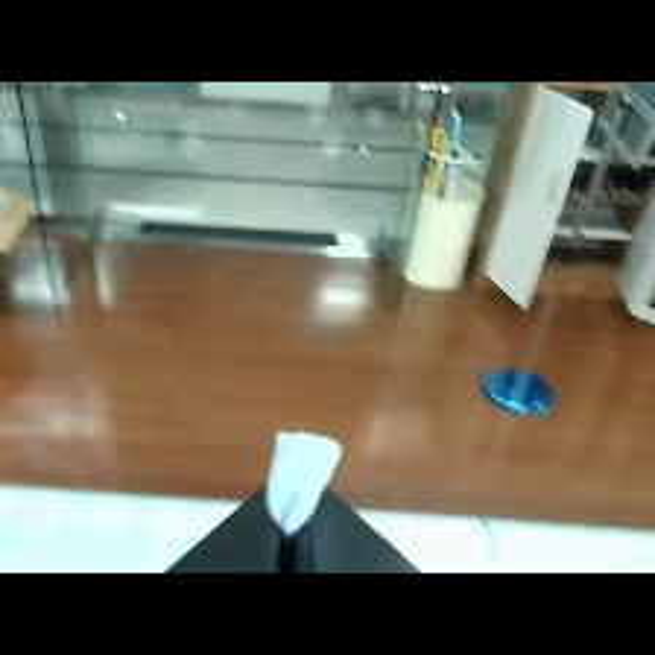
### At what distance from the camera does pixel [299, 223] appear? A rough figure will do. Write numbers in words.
one hundred eighteen centimetres

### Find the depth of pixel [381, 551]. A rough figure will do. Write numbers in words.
fourteen centimetres

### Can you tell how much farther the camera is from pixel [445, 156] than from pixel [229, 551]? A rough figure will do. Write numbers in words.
eighty-four centimetres

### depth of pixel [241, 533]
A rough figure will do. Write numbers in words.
fifteen centimetres

